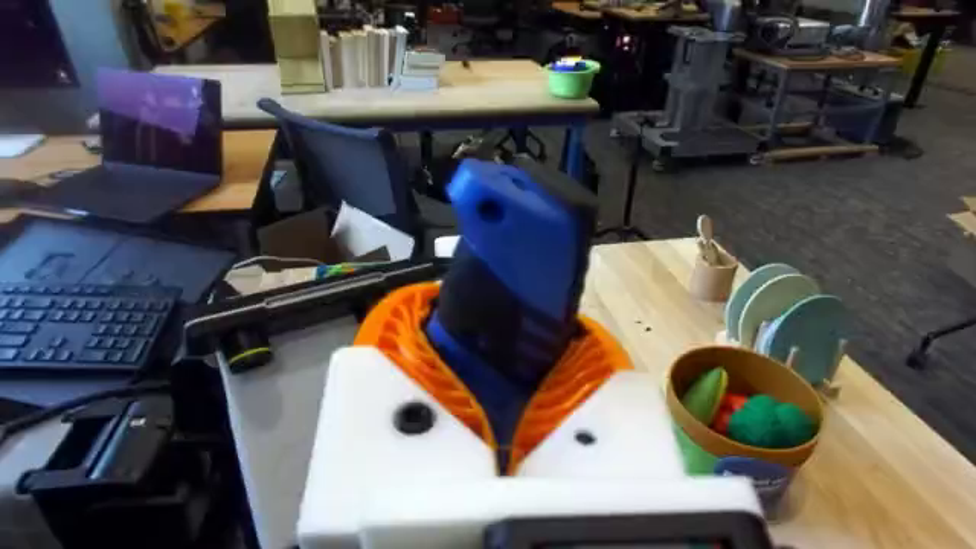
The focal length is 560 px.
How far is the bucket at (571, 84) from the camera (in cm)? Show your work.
True span ≈ 16.8 cm
Edges: (548, 83), (591, 78)
Apparent span = sqrt((591 - 548)^2 + (83 - 78)^2) = 43 px
Depth = focal length * true span / apparent span = 560 * 16.8 / 43 = 218.8 cm
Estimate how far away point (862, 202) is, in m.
3.428
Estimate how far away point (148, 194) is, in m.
1.210
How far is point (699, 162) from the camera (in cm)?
392.4
